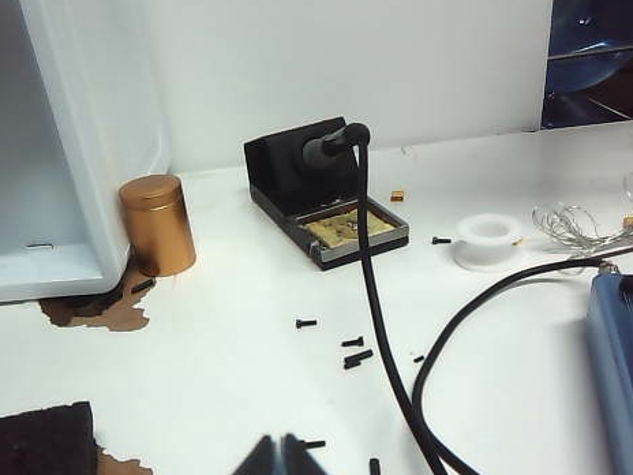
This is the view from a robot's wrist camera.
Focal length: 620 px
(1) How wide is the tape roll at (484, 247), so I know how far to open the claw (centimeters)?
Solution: Around 3.7 cm
